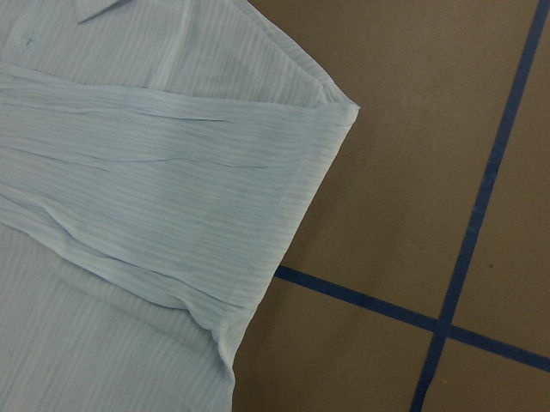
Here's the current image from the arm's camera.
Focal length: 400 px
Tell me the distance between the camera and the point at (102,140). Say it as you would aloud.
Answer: Twelve inches.
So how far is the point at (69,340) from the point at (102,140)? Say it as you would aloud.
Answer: Six inches.
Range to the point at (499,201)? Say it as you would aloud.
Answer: Twelve inches.
